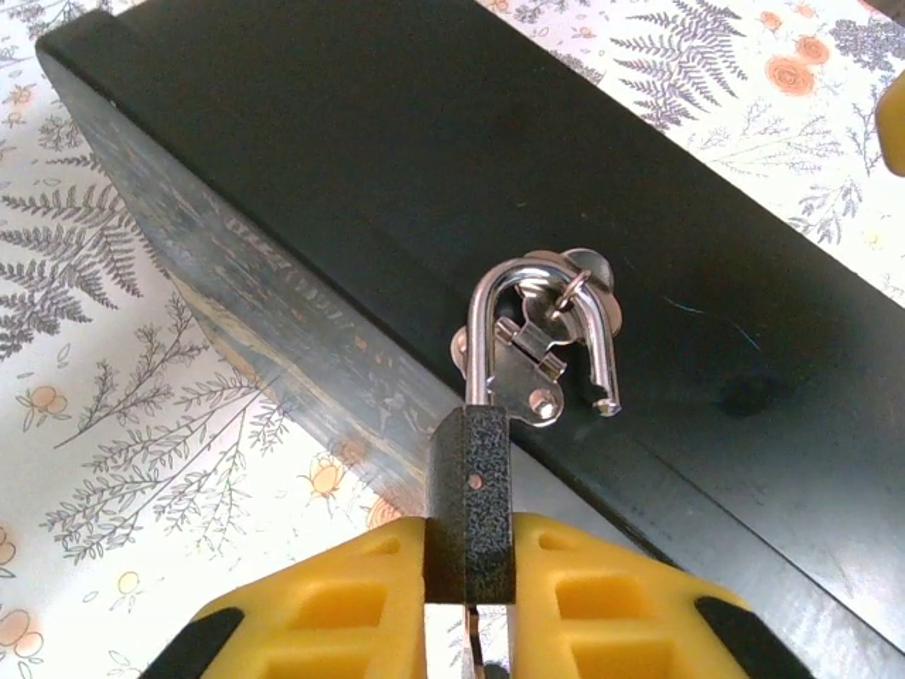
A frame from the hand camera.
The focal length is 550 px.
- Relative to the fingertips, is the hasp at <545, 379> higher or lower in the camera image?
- The hasp at <545, 379> is higher in the camera image.
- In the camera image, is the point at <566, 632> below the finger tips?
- Yes.
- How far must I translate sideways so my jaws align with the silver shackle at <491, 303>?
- Roughly 0.4cm to the right.
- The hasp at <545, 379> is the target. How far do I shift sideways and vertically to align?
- Jog 1.4cm to the right and 2.1cm up.
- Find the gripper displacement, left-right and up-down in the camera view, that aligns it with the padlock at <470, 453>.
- Approximately 0.0cm to the right and 2.1cm up.
